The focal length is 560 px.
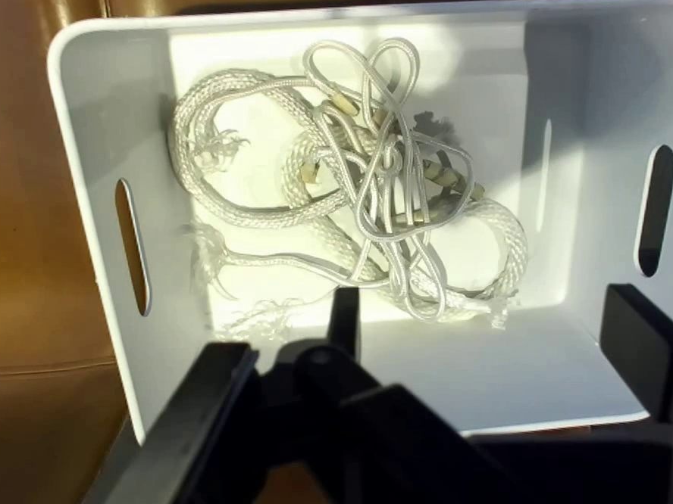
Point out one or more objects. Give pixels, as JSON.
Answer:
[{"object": "rope", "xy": [268, 217]}]

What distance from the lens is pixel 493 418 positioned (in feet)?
1.352

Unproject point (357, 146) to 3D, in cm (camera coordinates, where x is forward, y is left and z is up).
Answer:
(46.6, -1.8, 8.9)

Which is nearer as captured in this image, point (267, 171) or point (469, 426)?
point (469, 426)

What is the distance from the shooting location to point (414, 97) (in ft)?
1.527

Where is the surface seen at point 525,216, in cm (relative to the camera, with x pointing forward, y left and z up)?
(50.4, -17.6, 3.3)

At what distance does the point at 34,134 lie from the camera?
482mm

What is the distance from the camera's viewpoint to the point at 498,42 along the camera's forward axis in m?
0.450

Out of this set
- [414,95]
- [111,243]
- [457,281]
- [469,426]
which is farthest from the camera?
[457,281]

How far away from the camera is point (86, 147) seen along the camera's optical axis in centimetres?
32.5

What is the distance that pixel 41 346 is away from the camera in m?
0.537

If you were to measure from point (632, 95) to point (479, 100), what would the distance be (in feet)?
0.395

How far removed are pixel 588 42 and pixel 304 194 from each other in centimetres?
27.0

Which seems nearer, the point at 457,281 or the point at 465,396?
the point at 465,396

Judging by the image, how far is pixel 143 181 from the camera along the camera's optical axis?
41.8 centimetres

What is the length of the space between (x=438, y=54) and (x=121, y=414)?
405 mm

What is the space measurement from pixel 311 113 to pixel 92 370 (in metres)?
0.308

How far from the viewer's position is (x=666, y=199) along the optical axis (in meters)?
0.393
